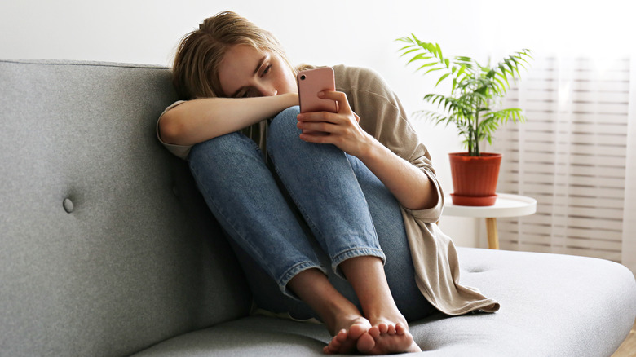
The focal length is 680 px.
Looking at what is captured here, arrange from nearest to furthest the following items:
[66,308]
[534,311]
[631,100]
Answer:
[66,308] → [534,311] → [631,100]

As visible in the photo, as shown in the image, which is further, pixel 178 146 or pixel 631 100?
pixel 631 100

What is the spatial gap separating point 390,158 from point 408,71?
1.51m

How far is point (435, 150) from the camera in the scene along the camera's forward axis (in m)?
2.79

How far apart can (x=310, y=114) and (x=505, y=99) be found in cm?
209

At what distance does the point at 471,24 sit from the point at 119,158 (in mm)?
2142

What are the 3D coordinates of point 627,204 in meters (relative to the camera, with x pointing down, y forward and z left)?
(0.11, 2.70, -1.23)

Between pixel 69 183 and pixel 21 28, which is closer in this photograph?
pixel 69 183

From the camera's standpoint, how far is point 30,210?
99cm

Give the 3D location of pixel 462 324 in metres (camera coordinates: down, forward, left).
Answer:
(0.25, 1.16, -0.25)

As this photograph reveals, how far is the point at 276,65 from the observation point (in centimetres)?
133

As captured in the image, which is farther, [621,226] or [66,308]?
[621,226]

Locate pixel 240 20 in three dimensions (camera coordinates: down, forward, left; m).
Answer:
(-0.31, 1.33, 0.15)

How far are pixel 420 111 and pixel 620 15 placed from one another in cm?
93

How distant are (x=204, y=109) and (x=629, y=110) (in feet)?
6.76

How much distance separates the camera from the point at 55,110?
3.45 ft

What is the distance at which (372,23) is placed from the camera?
240cm

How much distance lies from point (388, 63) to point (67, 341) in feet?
5.71

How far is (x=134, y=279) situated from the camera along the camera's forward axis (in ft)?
3.67

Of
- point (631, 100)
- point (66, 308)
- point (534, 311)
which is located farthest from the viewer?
point (631, 100)

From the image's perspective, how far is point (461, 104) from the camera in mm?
2395

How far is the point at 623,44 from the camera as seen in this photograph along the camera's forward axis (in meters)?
2.70

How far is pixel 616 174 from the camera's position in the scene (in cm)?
276
